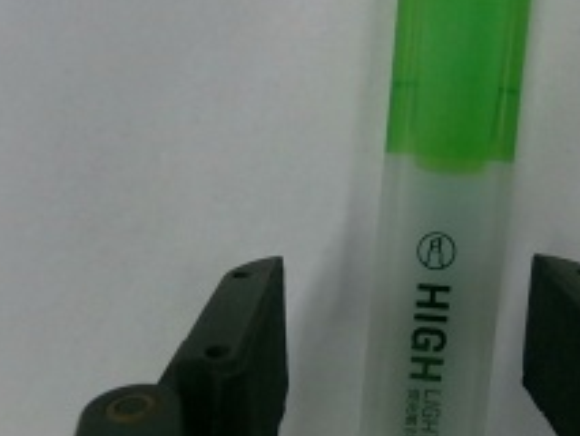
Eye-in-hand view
Question: How far from the camera would you say the point at x=164, y=175 is in cm?
Answer: about 13.9cm

Question: At what distance from the camera does the point at x=347, y=69 appear in cm?
Answer: about 12.9cm

Question: Compare the point at x=551, y=333 with the point at x=243, y=205: which one is closer to the camera?
Answer: the point at x=551, y=333

Question: Tell me the distance from the viewpoint to the point at x=377, y=393. (Unit: cm)
Answer: about 12.9cm

Question: distance camera the point at x=398, y=306
(Unit: cm)
Answer: about 12.3cm

Question: distance camera the point at x=31, y=25
(Unit: cm)
Answer: about 14.3cm

